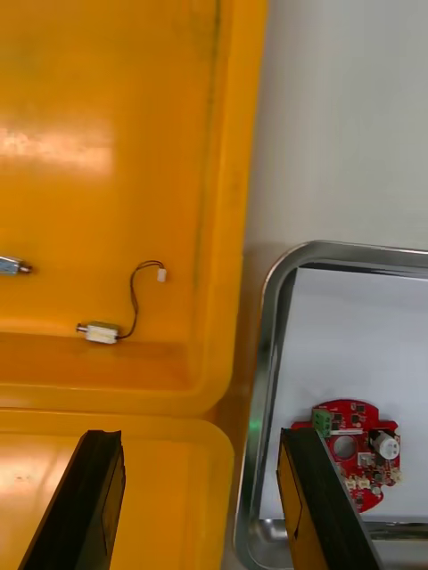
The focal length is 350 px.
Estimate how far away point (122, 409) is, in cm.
19.5
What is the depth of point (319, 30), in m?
0.236
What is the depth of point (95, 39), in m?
0.226
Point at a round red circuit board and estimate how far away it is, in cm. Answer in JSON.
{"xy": [352, 436], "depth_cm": 27.3}
